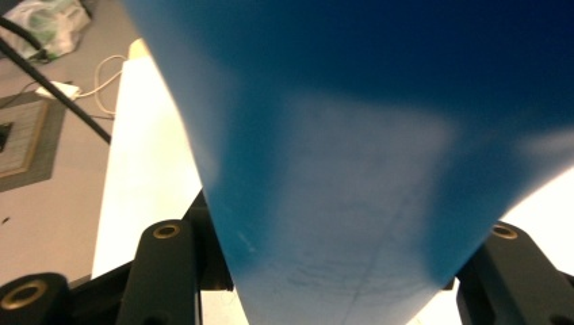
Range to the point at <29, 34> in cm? 160.6
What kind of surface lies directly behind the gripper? A bright white, flat surface
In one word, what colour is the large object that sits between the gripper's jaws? Blue
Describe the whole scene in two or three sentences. A large, smooth blue object fills the middle of the view, very close to the camera, with dark gripper parts on either side of it. Behind it is a bright white surface. At the left, a grey floor is visible with cables and a pale plastic bag near the top corner.
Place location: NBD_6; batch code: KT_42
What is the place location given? NBD_6
